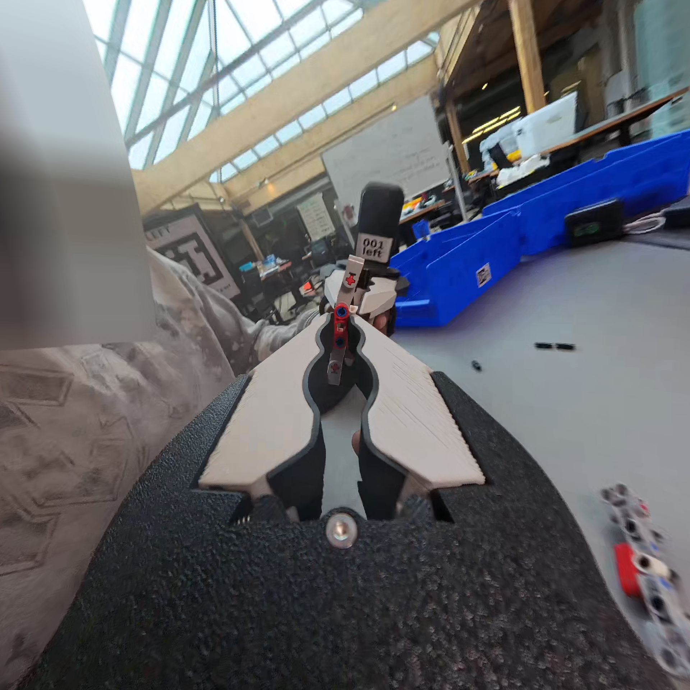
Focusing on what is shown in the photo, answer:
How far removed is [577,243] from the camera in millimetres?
511

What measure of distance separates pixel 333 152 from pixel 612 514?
2.684 meters

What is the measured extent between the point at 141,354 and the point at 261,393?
0.907 feet

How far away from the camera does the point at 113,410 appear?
0.249 m

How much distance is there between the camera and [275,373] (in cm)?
9.5

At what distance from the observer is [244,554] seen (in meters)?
0.049

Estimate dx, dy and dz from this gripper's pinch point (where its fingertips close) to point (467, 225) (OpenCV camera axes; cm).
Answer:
(26.5, -24.5, 47.4)

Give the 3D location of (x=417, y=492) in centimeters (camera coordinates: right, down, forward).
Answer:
(1.6, 3.2, 6.4)

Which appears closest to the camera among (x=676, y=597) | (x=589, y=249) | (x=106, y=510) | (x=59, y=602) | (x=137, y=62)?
(x=676, y=597)

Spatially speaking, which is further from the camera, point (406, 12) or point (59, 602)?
point (406, 12)

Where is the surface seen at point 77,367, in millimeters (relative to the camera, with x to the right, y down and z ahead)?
(-219, 18, 237)

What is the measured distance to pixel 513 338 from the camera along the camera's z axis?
1.151 ft

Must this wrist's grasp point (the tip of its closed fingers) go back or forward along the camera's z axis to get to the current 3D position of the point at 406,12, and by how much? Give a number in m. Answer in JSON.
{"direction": "forward", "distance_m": 4.014}

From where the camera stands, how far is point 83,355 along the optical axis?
24.6 centimetres

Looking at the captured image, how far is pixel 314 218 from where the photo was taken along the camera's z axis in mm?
2478

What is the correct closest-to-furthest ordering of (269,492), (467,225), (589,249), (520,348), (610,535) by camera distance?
(269,492) < (610,535) < (520,348) < (589,249) < (467,225)

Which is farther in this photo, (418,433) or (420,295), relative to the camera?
(420,295)

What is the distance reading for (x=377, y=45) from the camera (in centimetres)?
435.2

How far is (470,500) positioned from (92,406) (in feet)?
0.962

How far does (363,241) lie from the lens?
32.9cm

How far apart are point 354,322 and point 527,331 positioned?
309 mm

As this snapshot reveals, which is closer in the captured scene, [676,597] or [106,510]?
[676,597]

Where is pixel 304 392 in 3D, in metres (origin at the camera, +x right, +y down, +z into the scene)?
(-0.012, 0.014, 0.088)

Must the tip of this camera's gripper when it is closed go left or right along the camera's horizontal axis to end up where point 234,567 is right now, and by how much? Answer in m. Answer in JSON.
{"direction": "left", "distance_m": 0.018}

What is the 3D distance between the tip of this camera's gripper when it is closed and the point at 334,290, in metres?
0.087

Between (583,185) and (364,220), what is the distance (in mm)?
474

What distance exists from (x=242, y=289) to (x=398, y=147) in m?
1.983
